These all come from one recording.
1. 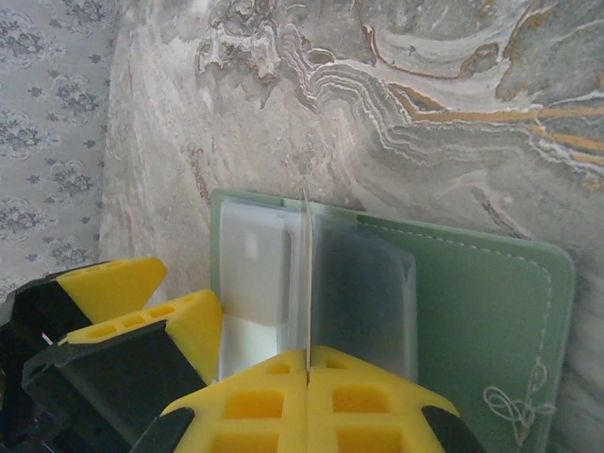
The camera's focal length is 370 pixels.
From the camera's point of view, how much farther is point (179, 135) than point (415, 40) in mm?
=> 156 millimetres
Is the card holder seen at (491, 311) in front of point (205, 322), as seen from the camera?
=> yep
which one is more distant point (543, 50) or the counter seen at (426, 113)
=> the counter seen at (426, 113)
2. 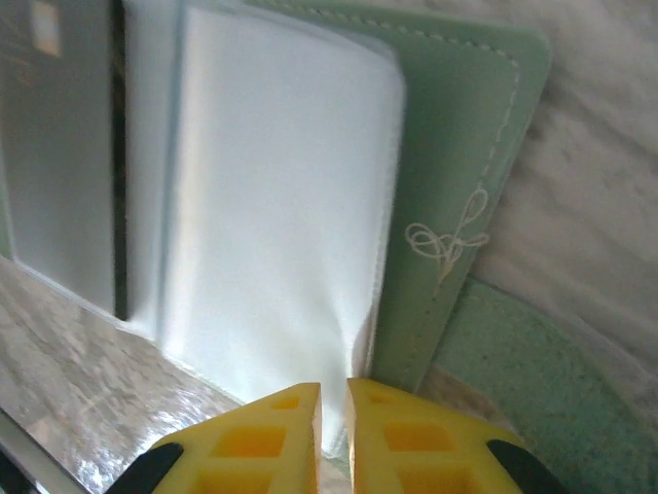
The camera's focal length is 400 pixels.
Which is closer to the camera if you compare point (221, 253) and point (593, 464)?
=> point (593, 464)
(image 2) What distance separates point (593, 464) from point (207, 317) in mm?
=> 91 millimetres
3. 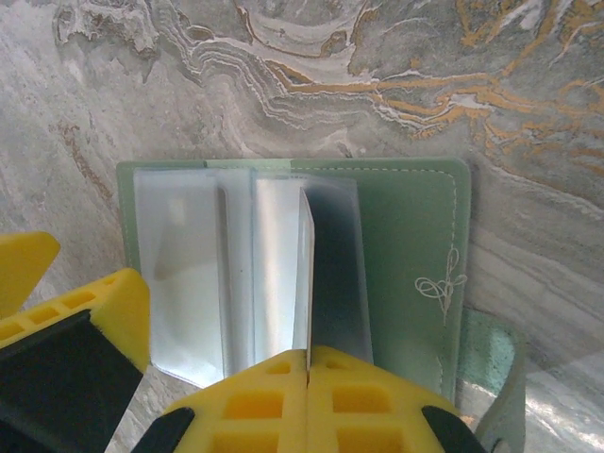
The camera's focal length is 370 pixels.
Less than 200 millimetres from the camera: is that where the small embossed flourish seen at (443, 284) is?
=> yep
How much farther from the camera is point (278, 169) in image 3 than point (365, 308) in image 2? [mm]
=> 51 millimetres
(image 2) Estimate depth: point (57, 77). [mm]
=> 100 millimetres
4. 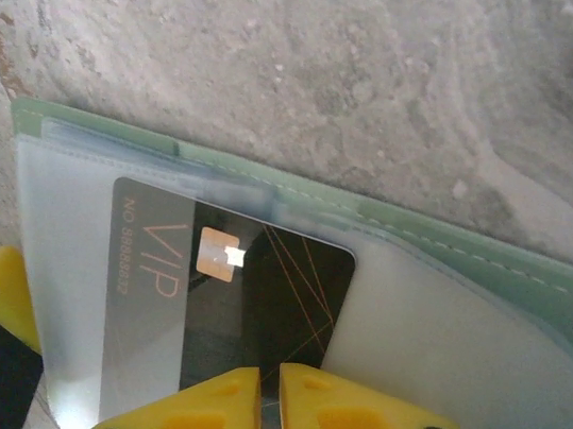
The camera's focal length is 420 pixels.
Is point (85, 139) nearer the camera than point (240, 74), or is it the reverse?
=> point (240, 74)
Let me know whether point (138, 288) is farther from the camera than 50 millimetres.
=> yep
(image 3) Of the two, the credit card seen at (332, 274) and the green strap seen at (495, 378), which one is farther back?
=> the credit card
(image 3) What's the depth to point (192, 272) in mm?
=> 168 millimetres
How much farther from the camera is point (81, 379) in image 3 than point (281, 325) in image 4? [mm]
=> 31 millimetres
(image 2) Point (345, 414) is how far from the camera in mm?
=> 91 millimetres
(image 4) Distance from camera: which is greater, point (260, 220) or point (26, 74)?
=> point (26, 74)
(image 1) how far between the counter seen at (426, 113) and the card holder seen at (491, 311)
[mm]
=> 55 millimetres
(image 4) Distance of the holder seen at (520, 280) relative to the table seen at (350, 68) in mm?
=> 47 millimetres
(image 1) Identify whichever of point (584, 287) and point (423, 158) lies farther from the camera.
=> point (423, 158)
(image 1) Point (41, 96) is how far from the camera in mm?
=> 477 millimetres
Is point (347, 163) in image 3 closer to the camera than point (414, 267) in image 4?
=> nope
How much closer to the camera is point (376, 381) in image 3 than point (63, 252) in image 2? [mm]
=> 50 millimetres
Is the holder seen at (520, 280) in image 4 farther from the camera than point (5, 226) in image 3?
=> nope
